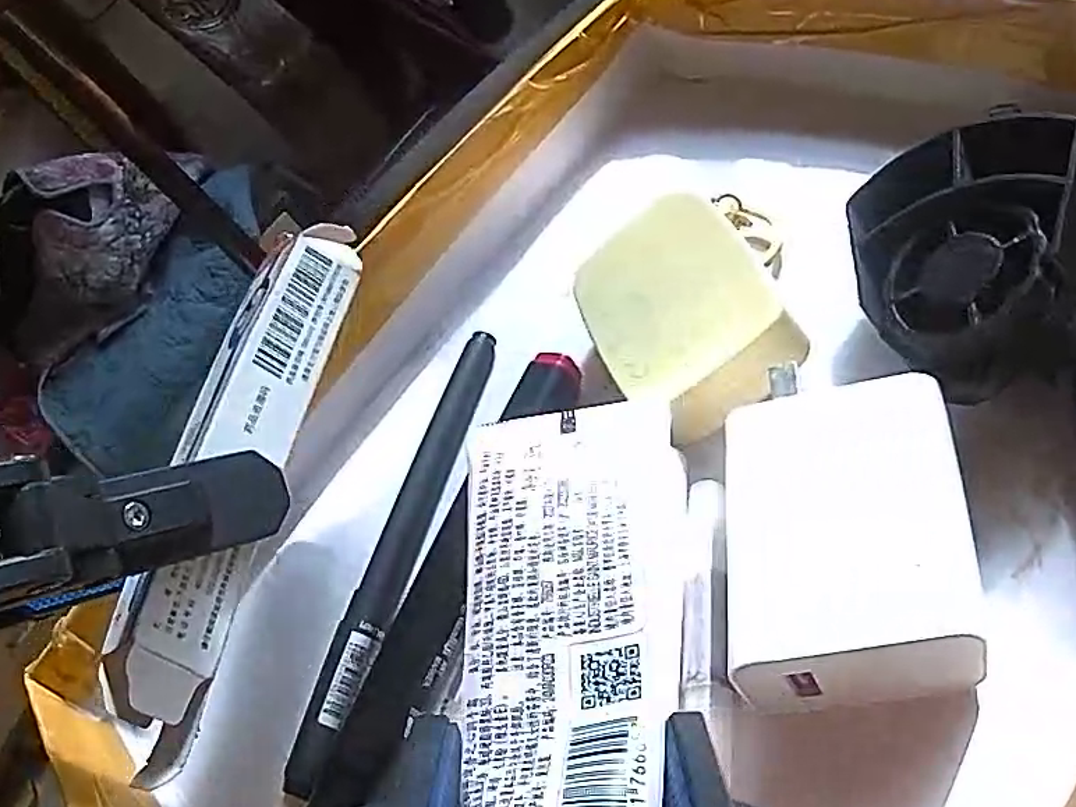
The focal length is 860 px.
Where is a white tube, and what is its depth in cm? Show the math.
Location: (570, 686)
Opposite edges: (464, 706), (671, 713)
Span in pixels = sqrt((671 - 464)^2 + (713 - 706)^2) = 207 px
Real span: about 3.1 cm
Depth = focal length * real span / span in pixels = 860 * 3.1 / 207 = 12.9 cm
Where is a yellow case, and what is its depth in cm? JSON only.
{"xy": [689, 310], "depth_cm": 19.4}
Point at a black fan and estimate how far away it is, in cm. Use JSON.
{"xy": [988, 254], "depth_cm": 15.0}
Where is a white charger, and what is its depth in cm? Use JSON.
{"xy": [849, 547], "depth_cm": 14.2}
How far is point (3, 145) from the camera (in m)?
1.328
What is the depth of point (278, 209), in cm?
141.4
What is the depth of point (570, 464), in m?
0.146
